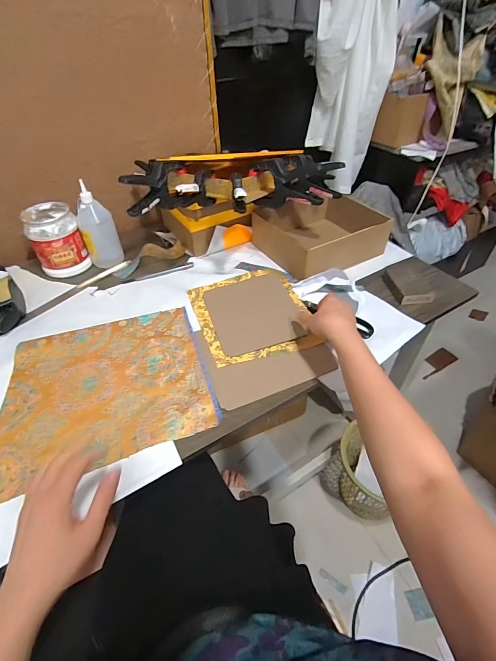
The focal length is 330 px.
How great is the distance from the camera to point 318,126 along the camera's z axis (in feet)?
3.834

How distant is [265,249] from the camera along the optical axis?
32.67 inches

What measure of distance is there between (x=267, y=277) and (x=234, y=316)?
0.452ft

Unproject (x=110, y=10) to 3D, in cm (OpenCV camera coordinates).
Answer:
(-28.8, -67.2, 69.9)

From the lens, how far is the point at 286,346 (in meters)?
0.616

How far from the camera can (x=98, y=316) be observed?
69.8cm

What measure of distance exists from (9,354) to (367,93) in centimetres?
123.7

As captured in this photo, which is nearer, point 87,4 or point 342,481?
point 87,4

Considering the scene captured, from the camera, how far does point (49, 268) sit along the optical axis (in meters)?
0.773

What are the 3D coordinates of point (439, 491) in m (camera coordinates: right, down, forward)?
(0.191, 0.160, 0.332)

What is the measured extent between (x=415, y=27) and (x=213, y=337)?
4.181ft

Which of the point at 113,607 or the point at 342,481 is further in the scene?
the point at 342,481

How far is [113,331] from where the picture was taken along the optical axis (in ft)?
2.148

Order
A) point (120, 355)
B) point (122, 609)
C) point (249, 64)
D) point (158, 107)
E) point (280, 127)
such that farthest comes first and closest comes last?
1. point (280, 127)
2. point (249, 64)
3. point (158, 107)
4. point (120, 355)
5. point (122, 609)

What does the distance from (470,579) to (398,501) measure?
0.344 ft

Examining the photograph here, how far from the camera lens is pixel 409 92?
107.6 centimetres

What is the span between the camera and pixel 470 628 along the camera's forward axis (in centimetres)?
23.4

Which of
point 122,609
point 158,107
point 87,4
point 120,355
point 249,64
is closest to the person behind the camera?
point 122,609

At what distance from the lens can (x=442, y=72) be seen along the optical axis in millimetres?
1067

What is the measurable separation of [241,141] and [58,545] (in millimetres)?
1109

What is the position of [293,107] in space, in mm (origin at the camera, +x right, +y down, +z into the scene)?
(143, -709, 1059)

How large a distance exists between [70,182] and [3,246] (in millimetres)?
225

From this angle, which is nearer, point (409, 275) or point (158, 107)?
point (409, 275)
